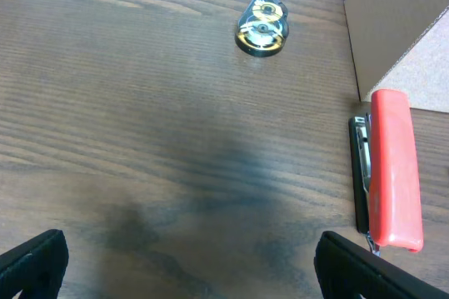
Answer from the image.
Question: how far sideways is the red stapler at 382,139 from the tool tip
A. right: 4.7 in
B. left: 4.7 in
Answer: A

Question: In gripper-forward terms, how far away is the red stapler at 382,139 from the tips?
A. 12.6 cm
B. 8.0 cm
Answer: B

